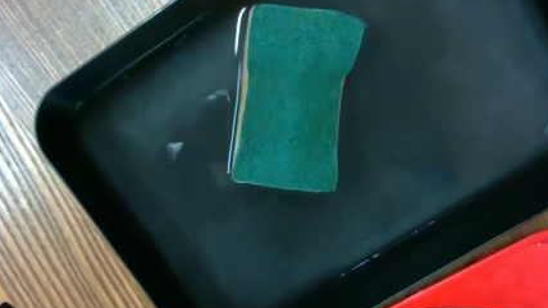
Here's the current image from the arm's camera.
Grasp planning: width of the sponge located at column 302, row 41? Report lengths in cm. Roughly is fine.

Approx. 5cm

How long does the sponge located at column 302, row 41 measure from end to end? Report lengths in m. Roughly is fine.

Approx. 0.09m

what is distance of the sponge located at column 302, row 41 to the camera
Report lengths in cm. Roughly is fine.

Approx. 20cm

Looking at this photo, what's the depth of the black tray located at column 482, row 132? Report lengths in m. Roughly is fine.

Approx. 0.24m

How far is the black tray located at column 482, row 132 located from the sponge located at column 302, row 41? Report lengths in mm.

Approx. 122mm

